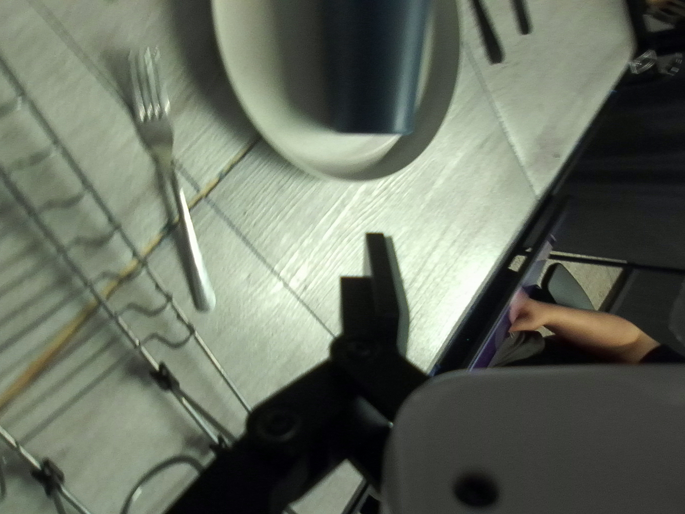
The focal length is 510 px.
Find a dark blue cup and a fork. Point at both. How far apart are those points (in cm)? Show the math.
Dark blue cup: pixel (368, 64), depth ≈ 36.0 cm
Fork: pixel (171, 192), depth ≈ 34.9 cm
Difference in the image plane ≈ 16.3 cm
Depth difference = 36.0 − 34.9 = 1.1 cm
Total distance = √(difference in the image plane² + depth difference²) = √(16.3² + 1.1²) = 16.3 cm
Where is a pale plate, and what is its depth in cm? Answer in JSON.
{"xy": [255, 85], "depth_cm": 36.7}
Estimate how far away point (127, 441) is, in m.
0.353
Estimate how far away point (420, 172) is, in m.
0.478
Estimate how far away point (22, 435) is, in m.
0.315
